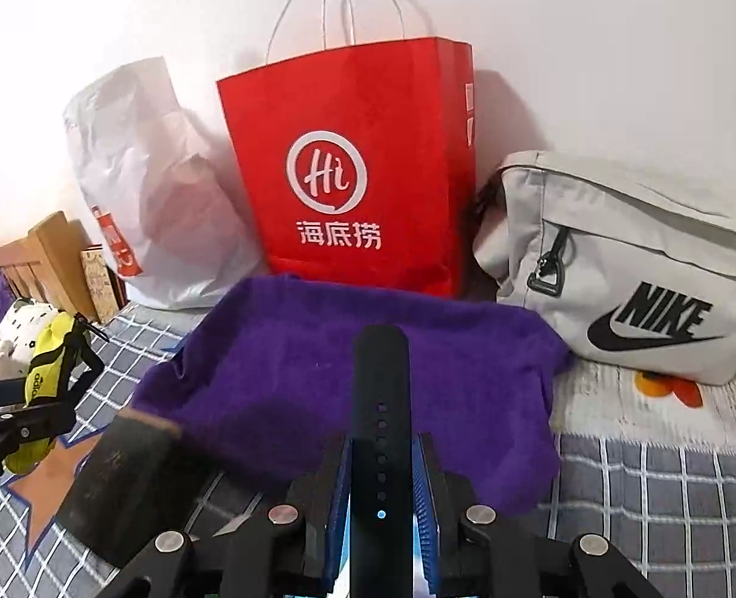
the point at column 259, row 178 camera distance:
37.0 centimetres
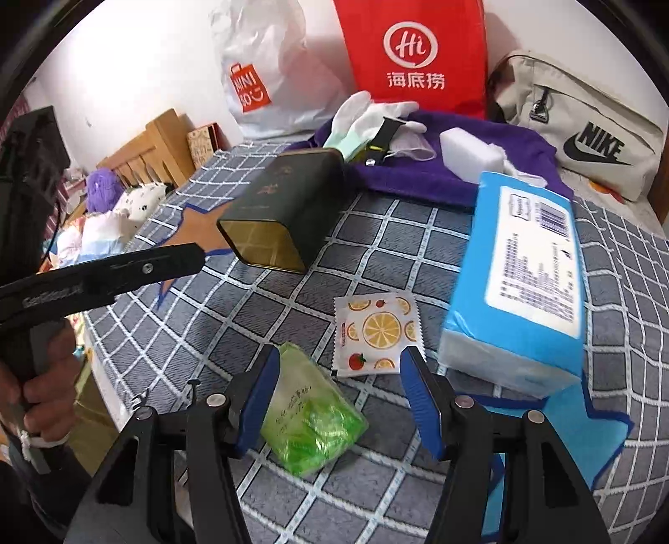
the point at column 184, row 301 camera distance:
23.2 centimetres
